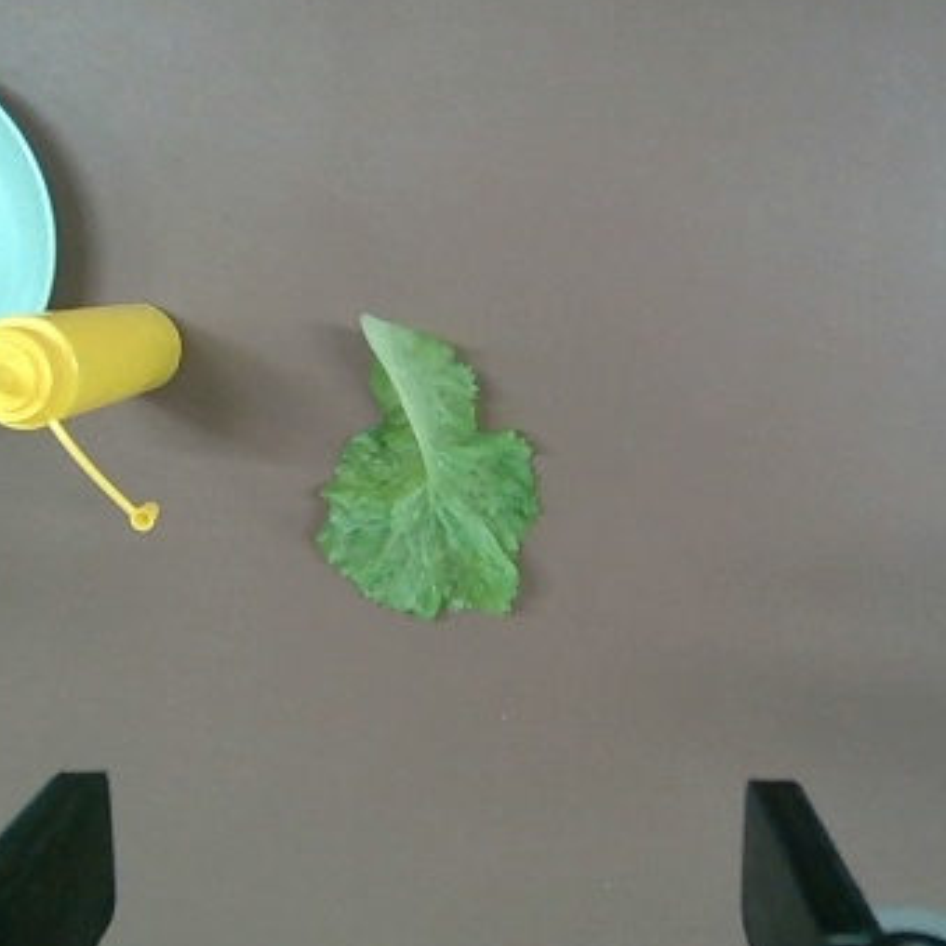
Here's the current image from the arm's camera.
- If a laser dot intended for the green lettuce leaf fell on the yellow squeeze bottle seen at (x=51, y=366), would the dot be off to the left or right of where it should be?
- Left.
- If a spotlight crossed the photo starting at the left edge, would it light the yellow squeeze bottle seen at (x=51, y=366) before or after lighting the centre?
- Before.
